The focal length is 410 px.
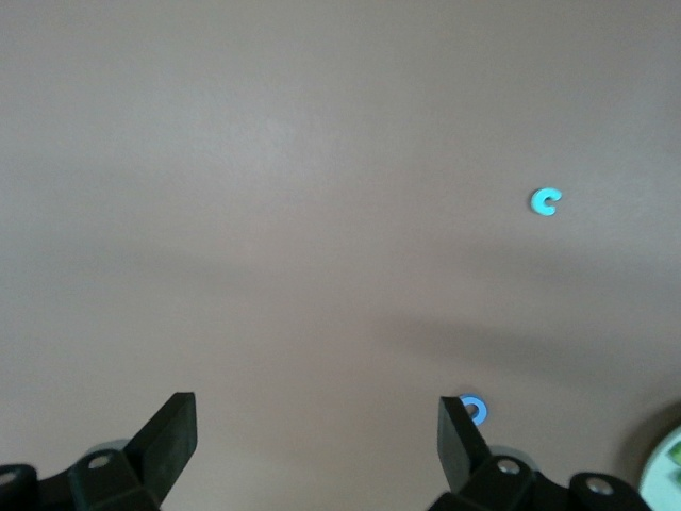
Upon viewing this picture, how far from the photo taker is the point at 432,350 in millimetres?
420

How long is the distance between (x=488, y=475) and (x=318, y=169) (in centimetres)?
33.8

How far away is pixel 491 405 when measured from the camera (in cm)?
42.2

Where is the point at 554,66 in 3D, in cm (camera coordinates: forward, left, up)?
(36.0, -18.6, 17.0)

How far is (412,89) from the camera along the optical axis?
37.8cm

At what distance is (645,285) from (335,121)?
0.329 m

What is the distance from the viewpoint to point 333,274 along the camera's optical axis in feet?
1.376

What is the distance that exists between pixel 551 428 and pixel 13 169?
63.4 centimetres

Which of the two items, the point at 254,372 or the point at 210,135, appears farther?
the point at 254,372

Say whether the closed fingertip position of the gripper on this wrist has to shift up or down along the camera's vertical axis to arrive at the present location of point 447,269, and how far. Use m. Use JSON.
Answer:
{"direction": "up", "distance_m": 0.053}

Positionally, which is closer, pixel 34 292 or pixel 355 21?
pixel 355 21

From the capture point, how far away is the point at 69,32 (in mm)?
410

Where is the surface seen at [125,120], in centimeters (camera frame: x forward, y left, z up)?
(41.9, 22.4, 14.3)

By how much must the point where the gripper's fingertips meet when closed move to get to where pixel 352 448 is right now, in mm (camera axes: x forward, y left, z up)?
(287, -20, -145)

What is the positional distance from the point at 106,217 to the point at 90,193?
3.1 cm

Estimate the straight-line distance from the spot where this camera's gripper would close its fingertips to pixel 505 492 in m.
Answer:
0.085

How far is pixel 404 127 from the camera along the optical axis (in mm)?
385

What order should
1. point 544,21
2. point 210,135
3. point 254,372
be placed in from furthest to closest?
point 254,372 > point 210,135 > point 544,21

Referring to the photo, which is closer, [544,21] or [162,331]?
[544,21]

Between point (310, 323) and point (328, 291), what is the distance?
0.040 m

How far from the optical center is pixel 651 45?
348 millimetres

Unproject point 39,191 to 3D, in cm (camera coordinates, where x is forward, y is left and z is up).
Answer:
(44.6, 33.1, 7.5)

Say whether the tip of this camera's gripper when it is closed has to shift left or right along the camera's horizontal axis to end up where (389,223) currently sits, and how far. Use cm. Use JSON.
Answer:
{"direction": "right", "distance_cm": 5.5}

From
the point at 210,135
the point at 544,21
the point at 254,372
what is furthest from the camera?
the point at 254,372

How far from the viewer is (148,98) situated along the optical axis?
0.412 metres

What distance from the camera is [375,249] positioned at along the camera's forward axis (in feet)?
1.342
